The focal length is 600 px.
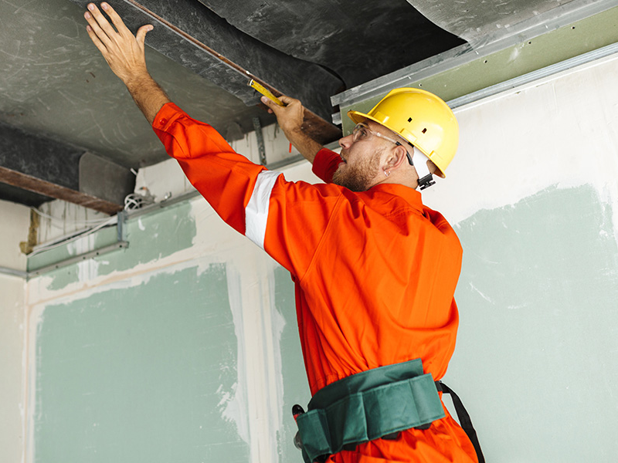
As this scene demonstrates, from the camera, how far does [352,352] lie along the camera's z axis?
1.49m

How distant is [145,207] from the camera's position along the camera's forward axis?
131 inches

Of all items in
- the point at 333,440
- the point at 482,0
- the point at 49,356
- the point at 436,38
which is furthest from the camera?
the point at 49,356

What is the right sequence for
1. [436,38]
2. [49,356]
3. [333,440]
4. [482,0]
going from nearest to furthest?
1. [333,440]
2. [482,0]
3. [436,38]
4. [49,356]

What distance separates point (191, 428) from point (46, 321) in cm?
127

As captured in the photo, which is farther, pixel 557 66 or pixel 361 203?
pixel 557 66

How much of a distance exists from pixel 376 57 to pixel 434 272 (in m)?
1.35

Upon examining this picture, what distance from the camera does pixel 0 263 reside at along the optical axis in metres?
3.60

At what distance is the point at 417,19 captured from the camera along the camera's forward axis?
241cm

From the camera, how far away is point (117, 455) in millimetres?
3038

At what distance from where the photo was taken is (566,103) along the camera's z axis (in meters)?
2.23

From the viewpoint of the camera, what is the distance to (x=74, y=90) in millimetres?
2676

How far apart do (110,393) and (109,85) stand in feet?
5.27

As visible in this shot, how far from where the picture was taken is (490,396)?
2.13m

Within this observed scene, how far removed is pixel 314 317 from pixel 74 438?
2280 millimetres

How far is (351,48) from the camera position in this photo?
2.52 metres

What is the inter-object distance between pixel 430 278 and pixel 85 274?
2.49 meters

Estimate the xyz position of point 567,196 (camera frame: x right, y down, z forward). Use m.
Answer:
(0.91, -0.12, 2.15)

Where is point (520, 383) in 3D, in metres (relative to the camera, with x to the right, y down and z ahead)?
(0.73, 0.53, 2.10)

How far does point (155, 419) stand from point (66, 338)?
2.72 feet

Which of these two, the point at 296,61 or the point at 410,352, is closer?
the point at 410,352

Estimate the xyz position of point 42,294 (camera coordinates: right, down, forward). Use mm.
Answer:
(-1635, 386, 3599)

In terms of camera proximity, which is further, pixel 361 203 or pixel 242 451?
pixel 242 451
